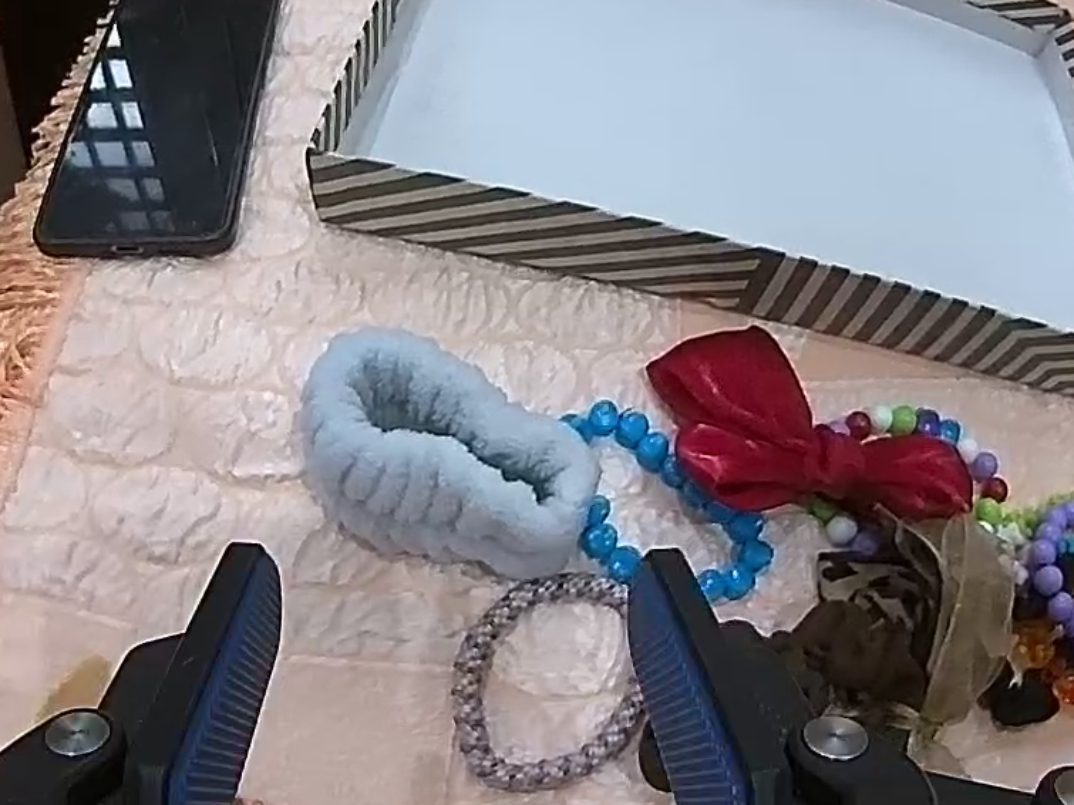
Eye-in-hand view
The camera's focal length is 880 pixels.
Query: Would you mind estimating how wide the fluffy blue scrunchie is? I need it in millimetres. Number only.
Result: 51
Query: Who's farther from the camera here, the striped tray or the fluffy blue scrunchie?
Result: striped tray
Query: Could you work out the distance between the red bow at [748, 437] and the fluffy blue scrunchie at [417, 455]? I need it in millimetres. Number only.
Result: 99
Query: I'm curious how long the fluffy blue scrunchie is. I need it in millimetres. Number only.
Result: 74
